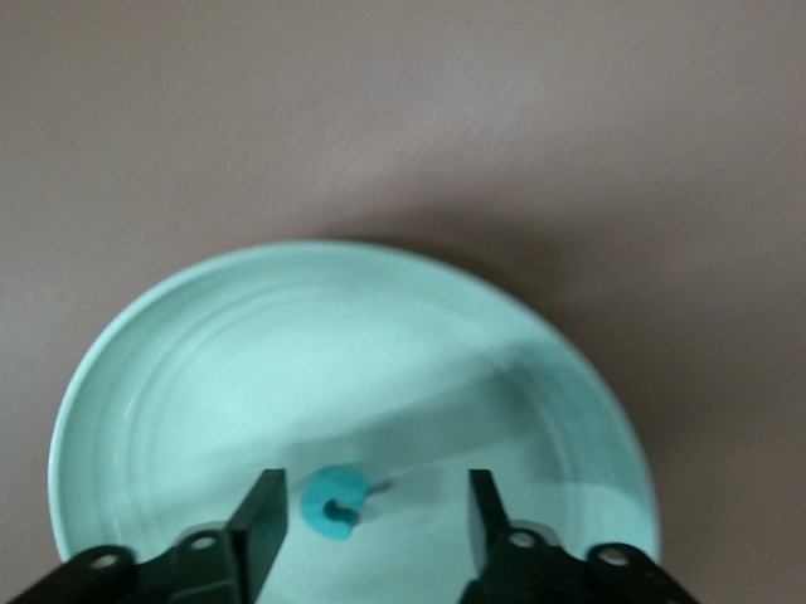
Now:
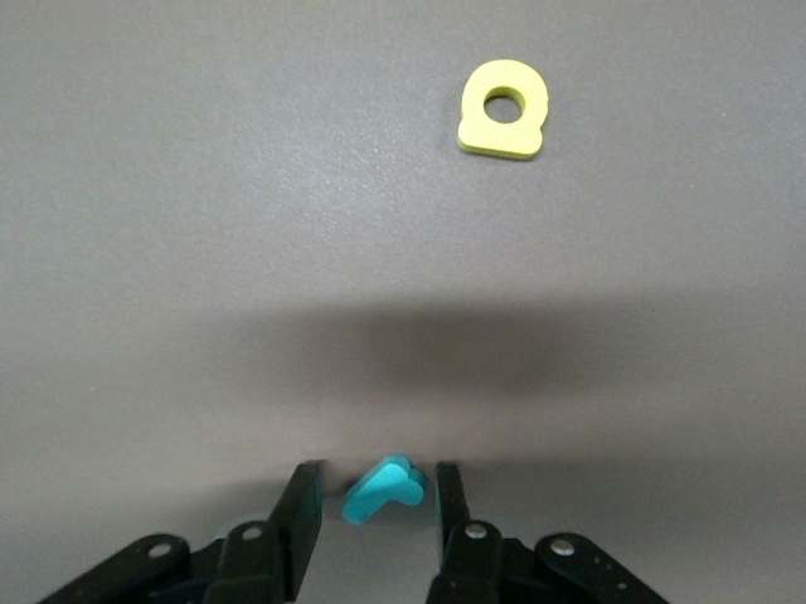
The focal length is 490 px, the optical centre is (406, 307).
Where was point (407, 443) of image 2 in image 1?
out of view
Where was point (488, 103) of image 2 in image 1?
out of view
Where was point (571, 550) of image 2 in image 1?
on the gripper
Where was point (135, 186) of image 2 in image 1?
out of view
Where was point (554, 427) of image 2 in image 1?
out of view
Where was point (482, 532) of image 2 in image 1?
on the gripper
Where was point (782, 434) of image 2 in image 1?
out of view
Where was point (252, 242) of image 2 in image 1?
out of view
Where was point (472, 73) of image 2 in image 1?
out of view
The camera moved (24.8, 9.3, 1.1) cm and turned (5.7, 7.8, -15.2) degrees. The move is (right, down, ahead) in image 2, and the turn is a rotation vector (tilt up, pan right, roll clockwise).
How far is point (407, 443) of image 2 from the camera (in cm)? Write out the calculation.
Match in image 1: out of view, so can't triangulate
Depth by eye ≈ 15.5 cm
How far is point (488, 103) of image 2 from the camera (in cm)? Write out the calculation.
Match in image 1: out of view, so can't triangulate
Depth by eye ≈ 14.2 cm
